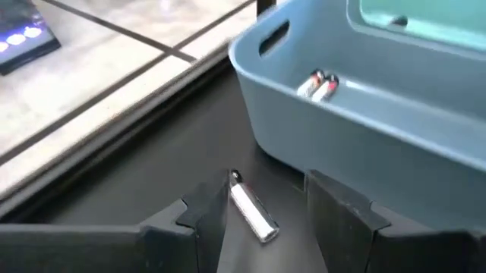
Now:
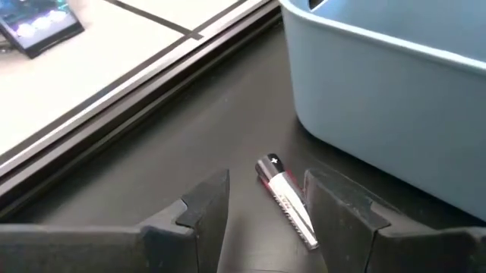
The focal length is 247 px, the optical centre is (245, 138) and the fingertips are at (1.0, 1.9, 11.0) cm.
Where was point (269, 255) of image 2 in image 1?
[229, 252]
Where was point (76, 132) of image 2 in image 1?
[75, 153]
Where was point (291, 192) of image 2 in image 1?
[247, 200]
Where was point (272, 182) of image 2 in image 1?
[233, 192]
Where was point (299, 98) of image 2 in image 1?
[257, 131]
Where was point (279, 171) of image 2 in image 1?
[238, 183]
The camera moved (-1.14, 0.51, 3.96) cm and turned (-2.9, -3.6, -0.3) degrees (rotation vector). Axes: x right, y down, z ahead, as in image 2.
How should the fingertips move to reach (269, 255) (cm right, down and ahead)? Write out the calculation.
In image 1: (229, 252)
Lens distortion: small
Corrected for the turn = (229, 252) rotated by (2.9, 3.6, 0.3) degrees = (244, 237)
Parallax in x = 244 - 269 = -25 px
Pixels from centre = 244 - 245 = -1 px
Depth = (focal length · move right - pixels from centre · move ahead) / parallax = (247 · (-1.14) - (-1) · 3.96) / (-25) = (-281.58 - (-3.96)) / (-25) = -277.62 / (-25) = 11.1 cm
Right of the camera = (x - centre x) · depth / focal length = (269 - 245) · 11.1 / 247 = 1.1 cm
Down from the camera = (y - centre y) · depth / focal length = (255 - 138) · 11.1 / 247 = 5.3 cm
Offset = (right, down, depth) - fingertips = (1.1, 5.3, 11.1) - (1.0, 1.9, 11.0) = (0.1, 3.4, 0.1) cm
Between the fingers? no
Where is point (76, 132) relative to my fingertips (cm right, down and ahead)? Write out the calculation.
In image 1: (75, 153)
Lens distortion: small
Corrected for the turn = (75, 153) rotated by (2.9, 3.6, 0.3) degrees = (97, 139)
Parallax in x = 97 - 76 = 21 px
Pixels from centre = 97 - 245 = -148 px
Depth = (focal length · move right - pixels from centre · move ahead) / parallax = (247 · (-1.14) - (-148) · 3.96) / 21 = (-281.58 - (-586.08)) / 21 = 304.5 / 21 = 14.5 cm
Right of the camera ≈ -10.1 cm
Down from the camera ≈ -0.4 cm
Offset = (right, down, depth) - fingertips = (-10.1, -0.4, 14.5) - (1.0, 1.9, 11.0) = (-11.1, -2.3, 3.5) cm
Between the fingers? no
